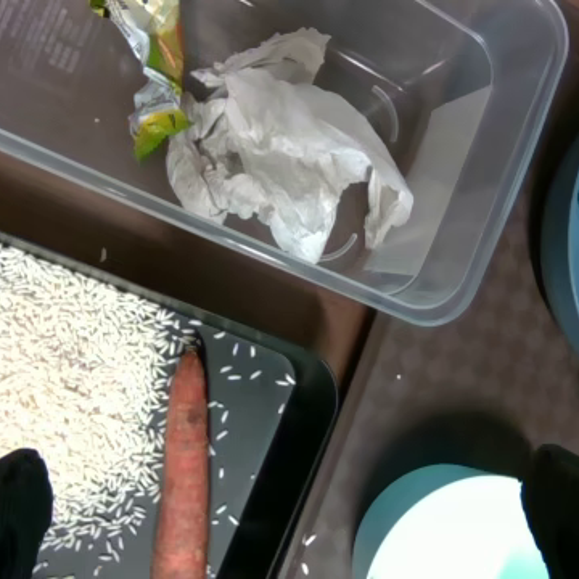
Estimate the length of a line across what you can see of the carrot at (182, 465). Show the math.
Real size ≈ 2.0 cm
Opposite edges: (164, 464), (206, 467)
Apparent size = √((206 - 164)² + (467 - 464)²) = 42 px
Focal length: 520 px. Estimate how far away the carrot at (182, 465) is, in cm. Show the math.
Distance = focal length · real size / apparent size = 520 · 2.0 / 42 = 24.8 cm
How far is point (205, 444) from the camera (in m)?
0.249
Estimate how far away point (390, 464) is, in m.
0.290
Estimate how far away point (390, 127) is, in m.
0.280
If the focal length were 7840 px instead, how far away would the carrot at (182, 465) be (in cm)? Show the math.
Distance = focal length · real size / apparent size = 7840 · 2.0 / 42 = 373.3 cm
